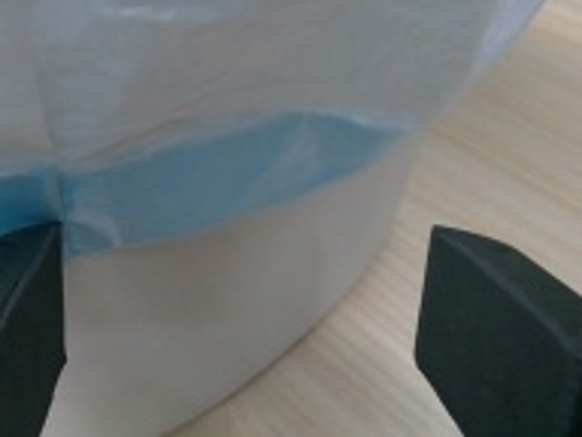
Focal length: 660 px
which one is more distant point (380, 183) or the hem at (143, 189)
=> That's point (380, 183).
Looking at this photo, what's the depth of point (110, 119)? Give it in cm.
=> About 8.0 cm.
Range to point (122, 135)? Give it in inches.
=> Point (122, 135) sits about 3.3 in away.
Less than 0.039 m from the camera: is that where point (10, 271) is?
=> No
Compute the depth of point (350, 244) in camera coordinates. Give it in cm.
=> That's 20.5 cm.
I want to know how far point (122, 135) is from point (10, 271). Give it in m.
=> About 0.023 m.
